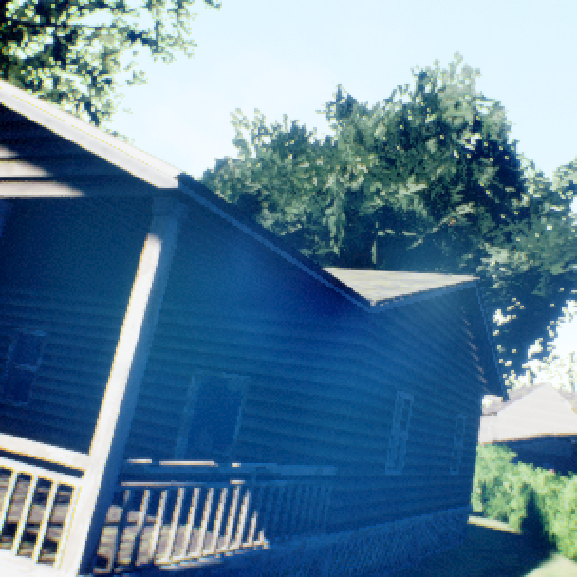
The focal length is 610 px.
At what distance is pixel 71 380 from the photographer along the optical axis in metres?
12.8

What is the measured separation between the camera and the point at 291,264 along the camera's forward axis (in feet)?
22.8

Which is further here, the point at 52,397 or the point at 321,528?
the point at 52,397

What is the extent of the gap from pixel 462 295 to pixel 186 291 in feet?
24.9

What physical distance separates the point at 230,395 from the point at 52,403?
10.4 metres

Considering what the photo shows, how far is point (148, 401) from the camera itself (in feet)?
38.5

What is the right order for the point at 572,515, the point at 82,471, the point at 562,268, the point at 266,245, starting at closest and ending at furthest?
1. the point at 266,245
2. the point at 82,471
3. the point at 572,515
4. the point at 562,268

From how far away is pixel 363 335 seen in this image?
32.9ft

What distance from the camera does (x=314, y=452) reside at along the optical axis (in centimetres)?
987

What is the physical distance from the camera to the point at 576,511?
17.2 m

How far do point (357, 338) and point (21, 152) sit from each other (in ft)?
18.2

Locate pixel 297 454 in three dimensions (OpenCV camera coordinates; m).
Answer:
(0.19, 2.71, 10.00)

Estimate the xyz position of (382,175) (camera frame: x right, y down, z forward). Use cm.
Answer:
(507, -596, 3162)

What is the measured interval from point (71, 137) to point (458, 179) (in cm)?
3674

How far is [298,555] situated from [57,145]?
247 inches

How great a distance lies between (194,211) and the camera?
6.15m

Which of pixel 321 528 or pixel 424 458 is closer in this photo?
pixel 321 528

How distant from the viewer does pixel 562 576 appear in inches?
587

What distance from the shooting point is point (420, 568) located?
13.2 meters

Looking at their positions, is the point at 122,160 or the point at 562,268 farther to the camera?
the point at 562,268

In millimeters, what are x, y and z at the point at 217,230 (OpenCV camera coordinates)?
(-734, -624, 6658)

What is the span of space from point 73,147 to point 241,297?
422cm

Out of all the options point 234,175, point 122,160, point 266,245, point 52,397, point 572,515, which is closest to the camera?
point 122,160
